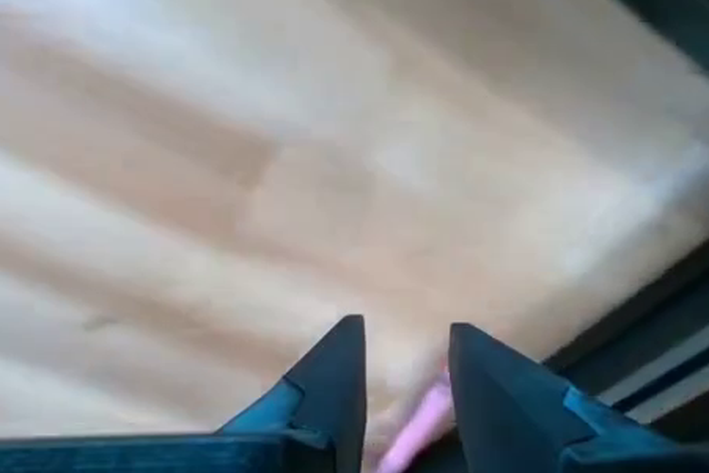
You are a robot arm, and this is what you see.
Measure the gap from the fingertips to the pink crayon at (401, 432). A rough figure will do. Answer in a sentence.
Answer: The gap is 3 inches.
